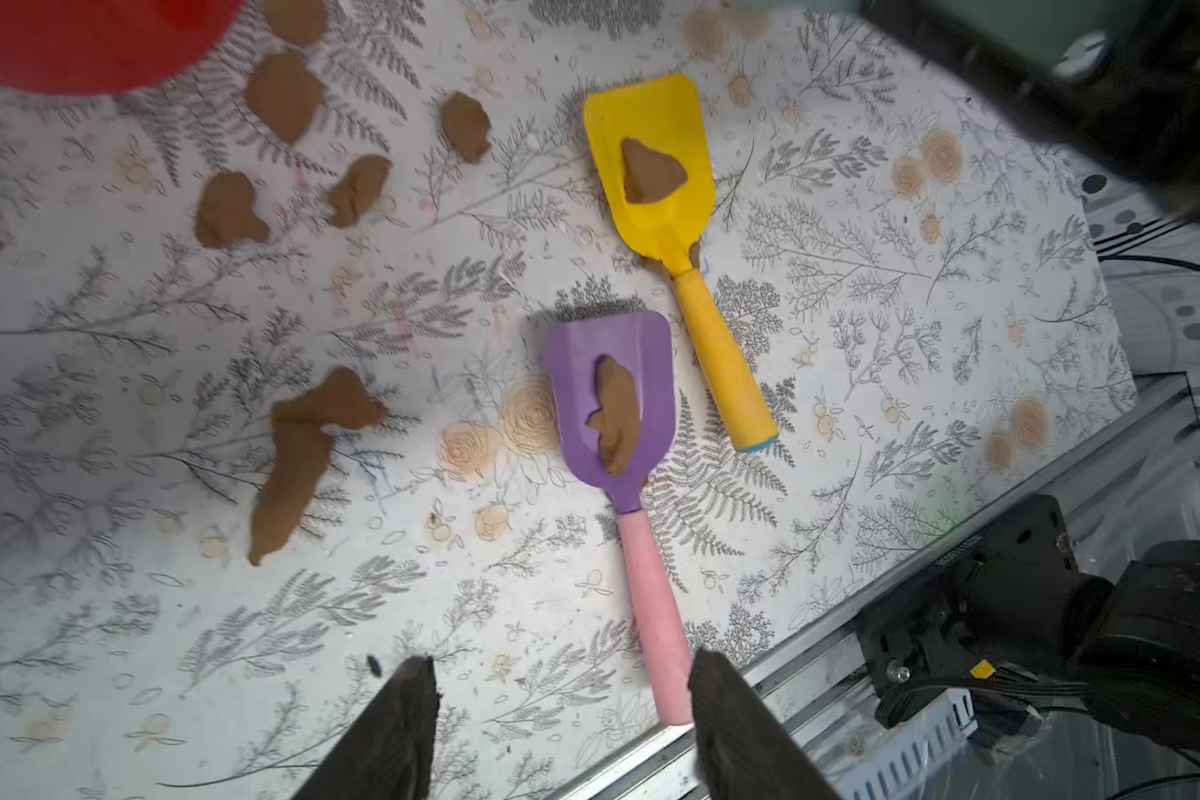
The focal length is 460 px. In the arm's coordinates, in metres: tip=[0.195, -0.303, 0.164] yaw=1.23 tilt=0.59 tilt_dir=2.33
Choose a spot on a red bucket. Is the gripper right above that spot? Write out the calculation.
Red bucket: pixel (50, 46)
Spot straight below the gripper: (473, 529)
Error right in the picture: about -0.162 m
Error up in the picture: about 0.184 m
Picture right, in the arm's axes = (cos(yaw), sin(yaw)) = (cos(1.23), sin(1.23)) = (0.334, 0.942)
Picture up, in the arm's axes = (-sin(yaw), cos(yaw)) = (-0.942, 0.334)
Move = error right * picture right + error up * picture up = -0.162 * (0.334, 0.942) + 0.184 * (-0.942, 0.334) = (-0.227, -0.091) m
New position = tip + move = (0.195, -0.303) + (-0.227, -0.091) = (-0.032, -0.394) m
Length of the move = sqrt((-0.227)^2 + (-0.091)^2) = 0.245 m
Lined up (within 0.02 m)? 0.245 >= 0.02, so no
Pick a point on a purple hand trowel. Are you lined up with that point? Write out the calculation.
Purple hand trowel: pixel (633, 337)
Spot straight below the gripper: (473, 529)
Error right in the picture: about 0.086 m
Error up in the picture: about 0.096 m
Picture right, in the arm's axes = (cos(yaw), sin(yaw)) = (cos(1.23), sin(1.23)) = (0.334, 0.942)
Picture up, in the arm's axes = (-sin(yaw), cos(yaw)) = (-0.942, 0.334)
Move = error right * picture right + error up * picture up = 0.086 * (0.334, 0.942) + 0.096 * (-0.942, 0.334) = (-0.062, 0.113) m
New position = tip + move = (0.195, -0.303) + (-0.062, 0.113) = (0.133, -0.190) m
Length of the move = sqrt((-0.062)^2 + 0.113^2) = 0.129 m
Lined up (within 0.02 m)? 0.129 >= 0.02, so no
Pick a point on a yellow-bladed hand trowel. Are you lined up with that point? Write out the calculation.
Yellow-bladed hand trowel: pixel (651, 112)
Spot straight below the gripper: (473, 529)
Error right in the picture: about 0.098 m
Error up in the picture: about 0.218 m
Picture right, in the arm's axes = (cos(yaw), sin(yaw)) = (cos(1.23), sin(1.23)) = (0.334, 0.942)
Picture up, in the arm's axes = (-sin(yaw), cos(yaw)) = (-0.942, 0.334)
Move = error right * picture right + error up * picture up = 0.098 * (0.334, 0.942) + 0.218 * (-0.942, 0.334) = (-0.173, 0.165) m
New position = tip + move = (0.195, -0.303) + (-0.173, 0.165) = (0.022, -0.138) m
Length of the move = sqrt((-0.173)^2 + 0.165^2) = 0.239 m
Lined up (within 0.02 m)? 0.239 >= 0.02, so no
